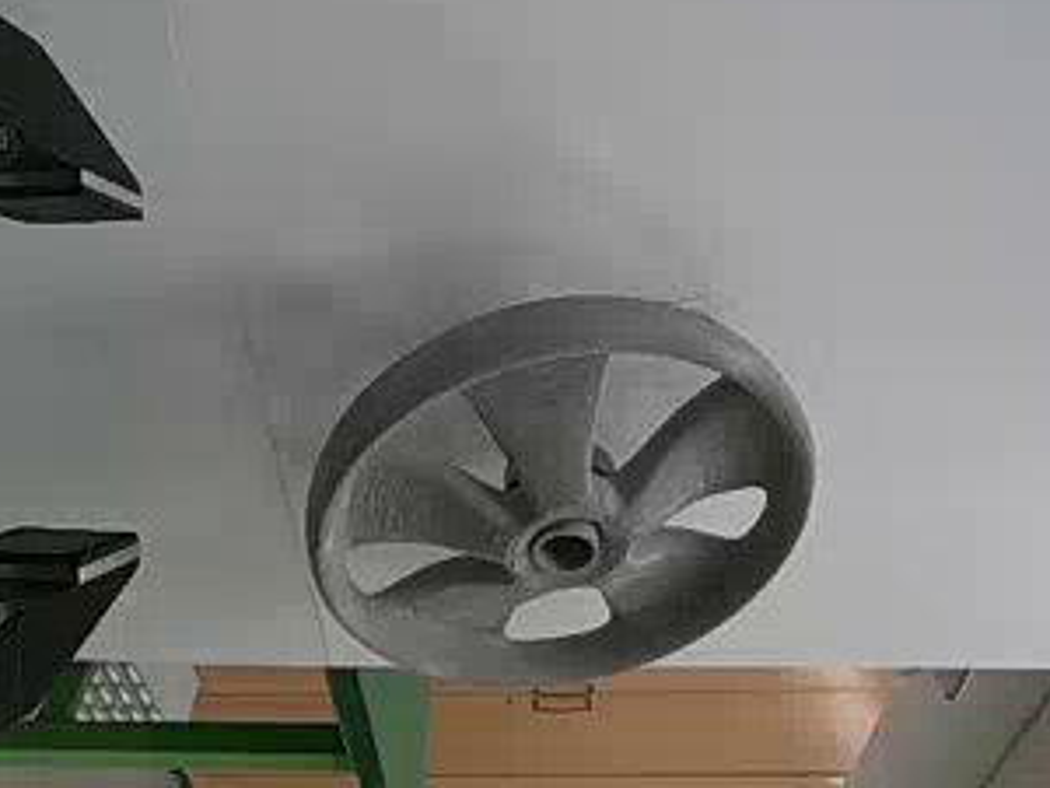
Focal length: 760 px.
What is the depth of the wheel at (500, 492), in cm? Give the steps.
Actual size ≈ 26.8 cm
Endpoints: (309, 492), (810, 492)
Apparent size = 810 - 309 = 501 px
Distance = focal length * actual size / apparent size = 760 * 26.8 / 501 = 40.7 cm
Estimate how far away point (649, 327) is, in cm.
33.0
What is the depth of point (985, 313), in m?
0.46
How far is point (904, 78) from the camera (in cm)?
38.1
